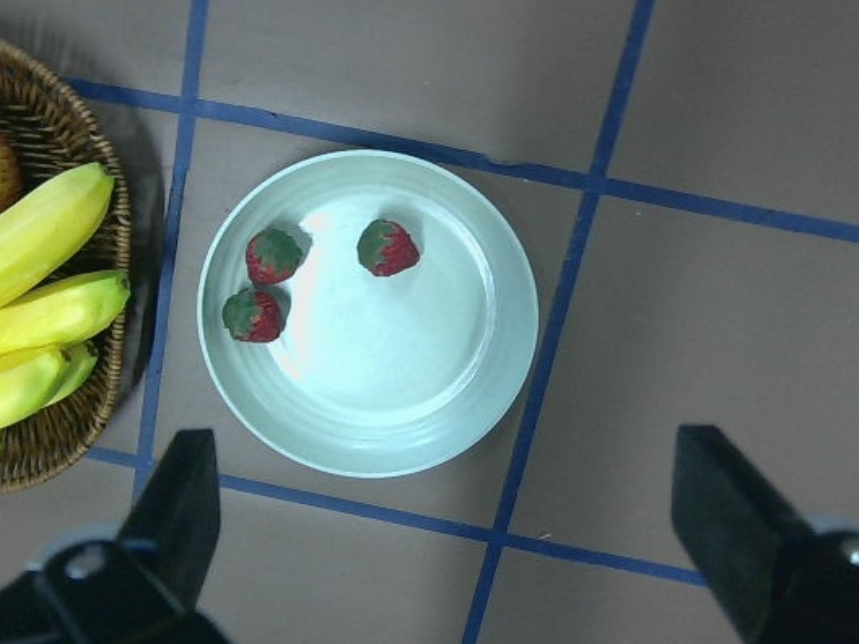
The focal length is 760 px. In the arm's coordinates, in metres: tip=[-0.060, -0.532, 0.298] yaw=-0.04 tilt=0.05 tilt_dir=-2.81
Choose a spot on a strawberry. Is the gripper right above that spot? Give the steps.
Strawberry: pixel (388, 251)
Going straight down, the gripper lands at: (442, 218)
Gap right in the picture ≈ -0.030 m
Gap up in the picture ≈ -0.014 m
Picture right, in the arm's axes = (cos(yaw), sin(yaw)) = (cos(-0.04), sin(-0.04)) = (0.999, -0.040)
Picture up, in the arm's axes = (-sin(yaw), cos(yaw)) = (0.040, 0.999)
Move = gap right × picture right + gap up × picture up = -0.030 × (0.999, -0.040) + (-0.014) × (0.040, 0.999) = (-0.031, -0.013) m
Goal = tip + move = (-0.060, -0.532) + (-0.031, -0.013) = (-0.091, -0.545) m
Distance to move = √((-0.031)² + (-0.013)²) = 0.034 m
Lined up (within 0.02 m)? 0.034 ≥ 0.02, so no
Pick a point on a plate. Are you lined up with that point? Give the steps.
Plate: pixel (388, 373)
Going straight down, the gripper lands at: (442, 218)
Gap right in the picture ≈ -0.034 m
Gap up in the picture ≈ -0.096 m
Picture right, in the arm's axes = (cos(yaw), sin(yaw)) = (cos(-0.04), sin(-0.04)) = (0.999, -0.040)
Picture up, in the arm's axes = (-sin(yaw), cos(yaw)) = (0.040, 0.999)
Move = gap right × picture right + gap up × picture up = -0.034 × (0.999, -0.040) + (-0.096) × (0.040, 0.999) = (-0.038, -0.095) m
Goal = tip + move = (-0.060, -0.532) + (-0.038, -0.095) = (-0.098, -0.627) m
Distance to move = √((-0.038)² + (-0.095)²) = 0.102 m
Lined up (within 0.02 m)? 0.102 ≥ 0.02, so no
